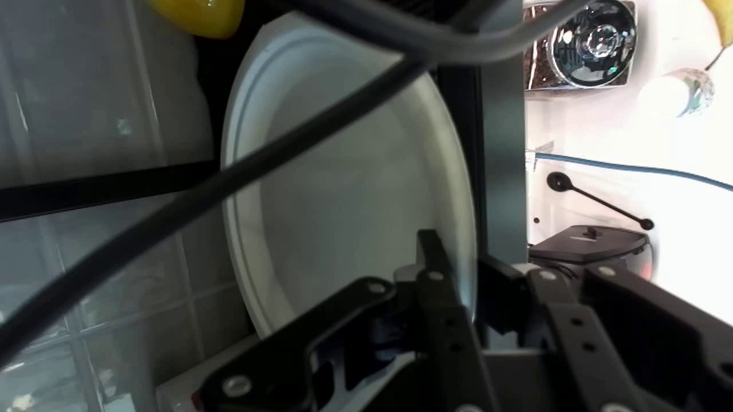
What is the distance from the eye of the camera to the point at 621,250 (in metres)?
0.685

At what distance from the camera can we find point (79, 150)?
39.3cm

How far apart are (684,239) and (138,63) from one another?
0.846 metres

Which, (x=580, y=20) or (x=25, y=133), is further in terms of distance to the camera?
(x=580, y=20)

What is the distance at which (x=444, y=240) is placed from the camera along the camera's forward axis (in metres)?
0.155

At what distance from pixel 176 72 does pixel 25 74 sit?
4.92 inches

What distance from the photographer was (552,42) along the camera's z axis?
2.086 ft

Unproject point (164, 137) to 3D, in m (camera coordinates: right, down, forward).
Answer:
(-0.215, -0.076, 0.440)

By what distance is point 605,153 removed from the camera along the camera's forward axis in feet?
2.561

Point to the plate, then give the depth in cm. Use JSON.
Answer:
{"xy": [354, 194], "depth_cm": 22.6}

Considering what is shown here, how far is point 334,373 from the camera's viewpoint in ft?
0.336

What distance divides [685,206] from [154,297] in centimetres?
81.0

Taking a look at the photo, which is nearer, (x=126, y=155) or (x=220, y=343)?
(x=126, y=155)

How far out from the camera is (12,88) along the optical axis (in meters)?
0.358

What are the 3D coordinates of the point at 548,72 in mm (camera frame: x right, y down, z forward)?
(281, -215, 659)

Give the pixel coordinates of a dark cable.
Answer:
(297, 135)

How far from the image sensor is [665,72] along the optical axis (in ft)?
2.261

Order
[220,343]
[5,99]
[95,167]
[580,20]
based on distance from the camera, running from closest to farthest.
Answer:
[5,99], [95,167], [220,343], [580,20]

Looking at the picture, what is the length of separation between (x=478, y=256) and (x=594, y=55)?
2.094 ft
